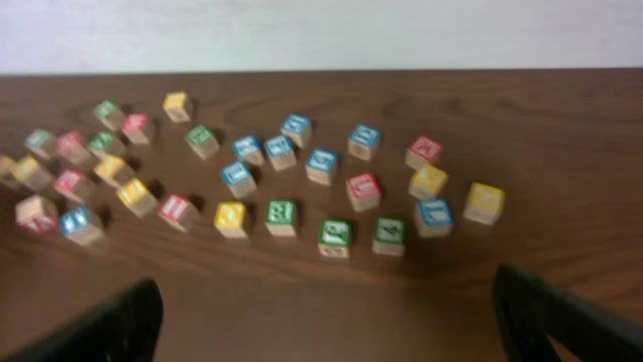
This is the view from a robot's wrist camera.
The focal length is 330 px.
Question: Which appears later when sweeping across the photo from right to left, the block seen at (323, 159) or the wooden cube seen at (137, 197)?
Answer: the wooden cube

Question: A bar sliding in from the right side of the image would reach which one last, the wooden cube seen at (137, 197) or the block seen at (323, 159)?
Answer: the wooden cube

